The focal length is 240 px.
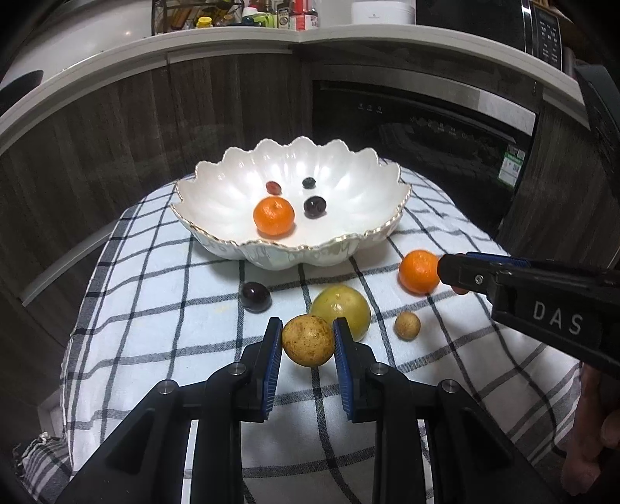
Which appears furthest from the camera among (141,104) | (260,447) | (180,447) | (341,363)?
(141,104)

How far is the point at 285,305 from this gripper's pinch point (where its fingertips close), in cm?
8.6

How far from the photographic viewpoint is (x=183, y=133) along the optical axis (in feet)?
1.433

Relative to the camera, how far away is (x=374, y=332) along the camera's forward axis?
0.627 feet

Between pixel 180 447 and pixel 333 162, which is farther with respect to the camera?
pixel 333 162

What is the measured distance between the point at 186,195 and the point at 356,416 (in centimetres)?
28.8

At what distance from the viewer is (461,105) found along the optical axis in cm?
32.9

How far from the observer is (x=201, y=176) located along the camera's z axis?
297mm

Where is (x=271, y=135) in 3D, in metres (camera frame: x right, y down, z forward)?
(-0.104, -0.377, 0.617)

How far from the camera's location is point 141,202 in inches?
14.09

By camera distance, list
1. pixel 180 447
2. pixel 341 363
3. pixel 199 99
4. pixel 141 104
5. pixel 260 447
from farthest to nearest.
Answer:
pixel 199 99, pixel 141 104, pixel 260 447, pixel 341 363, pixel 180 447

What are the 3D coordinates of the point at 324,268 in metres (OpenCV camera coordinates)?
(0.018, 0.004, 0.248)

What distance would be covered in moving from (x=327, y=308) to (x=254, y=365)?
0.287 ft

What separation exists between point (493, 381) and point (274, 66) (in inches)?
30.16

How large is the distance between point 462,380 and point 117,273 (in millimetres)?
388

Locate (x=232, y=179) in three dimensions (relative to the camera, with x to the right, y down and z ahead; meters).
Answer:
(-0.114, -0.129, 0.336)

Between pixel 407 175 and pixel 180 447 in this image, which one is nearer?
pixel 180 447

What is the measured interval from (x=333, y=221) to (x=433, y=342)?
184 millimetres

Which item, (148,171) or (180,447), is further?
(148,171)

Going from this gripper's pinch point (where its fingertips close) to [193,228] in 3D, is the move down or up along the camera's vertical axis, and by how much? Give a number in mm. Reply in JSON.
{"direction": "up", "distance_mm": 65}

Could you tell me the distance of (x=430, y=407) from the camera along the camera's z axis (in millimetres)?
61

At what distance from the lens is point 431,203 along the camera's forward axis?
13.31 inches

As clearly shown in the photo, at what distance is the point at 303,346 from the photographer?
10.4cm

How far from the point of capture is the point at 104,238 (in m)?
0.409

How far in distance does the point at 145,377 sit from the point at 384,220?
0.288 metres

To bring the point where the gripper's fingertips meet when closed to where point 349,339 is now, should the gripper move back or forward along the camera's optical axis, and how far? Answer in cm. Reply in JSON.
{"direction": "back", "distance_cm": 2.9}

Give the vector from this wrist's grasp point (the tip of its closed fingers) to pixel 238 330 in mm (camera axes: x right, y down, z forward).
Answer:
(-59, 22, 64)
